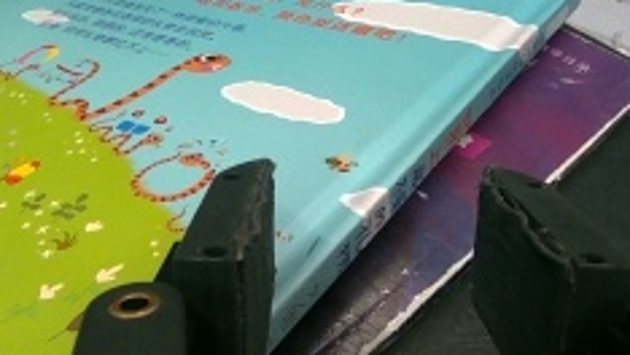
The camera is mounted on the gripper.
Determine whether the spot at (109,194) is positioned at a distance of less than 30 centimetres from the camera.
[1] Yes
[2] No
1
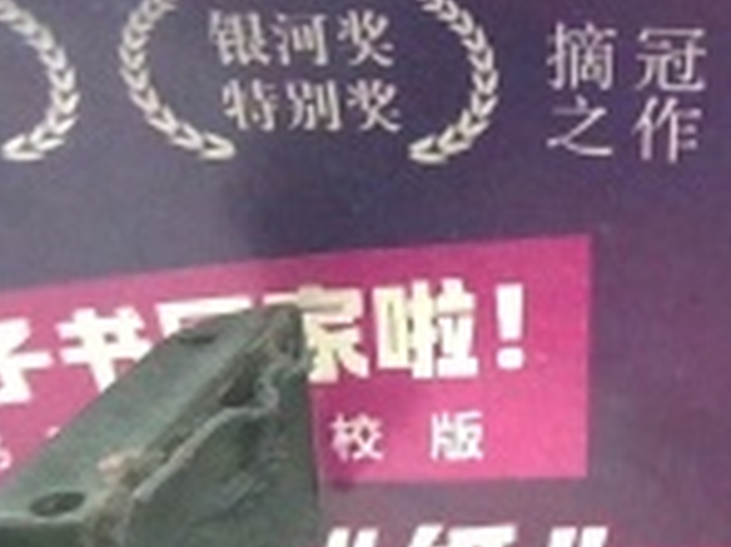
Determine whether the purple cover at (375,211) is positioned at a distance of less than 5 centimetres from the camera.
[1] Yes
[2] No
2
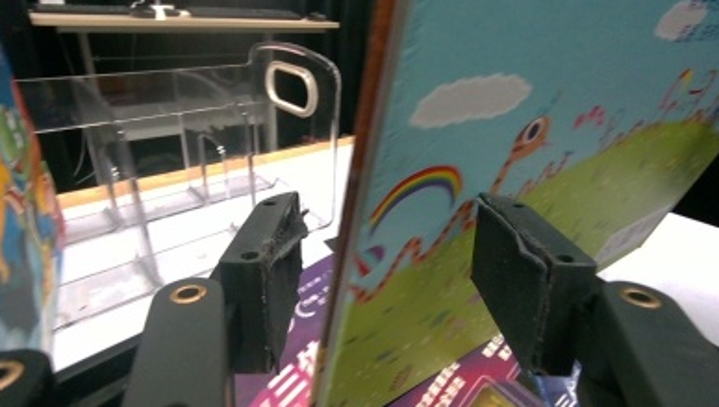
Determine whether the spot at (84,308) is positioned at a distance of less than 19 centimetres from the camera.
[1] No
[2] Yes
1
